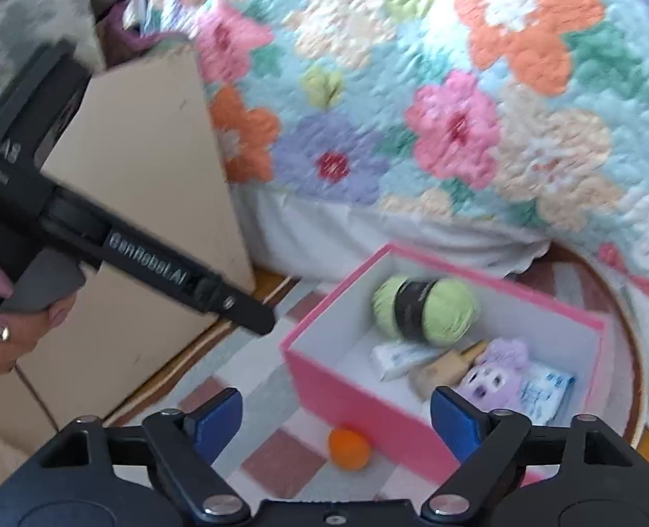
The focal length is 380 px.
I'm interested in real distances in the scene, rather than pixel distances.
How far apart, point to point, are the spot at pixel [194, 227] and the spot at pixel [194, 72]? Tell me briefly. Somewhere around 20.3 cm.
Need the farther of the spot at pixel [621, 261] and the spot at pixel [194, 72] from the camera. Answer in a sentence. The farther one is the spot at pixel [194, 72].
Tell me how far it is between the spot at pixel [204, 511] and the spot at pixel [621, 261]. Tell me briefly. Approximately 42.8 cm.
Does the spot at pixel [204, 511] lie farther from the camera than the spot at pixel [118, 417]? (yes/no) No
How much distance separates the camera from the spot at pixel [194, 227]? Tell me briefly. Roughly 48.8 cm.
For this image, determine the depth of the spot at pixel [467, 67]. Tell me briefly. About 37.6 cm.
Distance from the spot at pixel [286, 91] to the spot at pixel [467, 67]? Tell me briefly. ~23.2 cm
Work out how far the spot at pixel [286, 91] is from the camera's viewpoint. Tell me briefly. 47.5 cm from the camera.
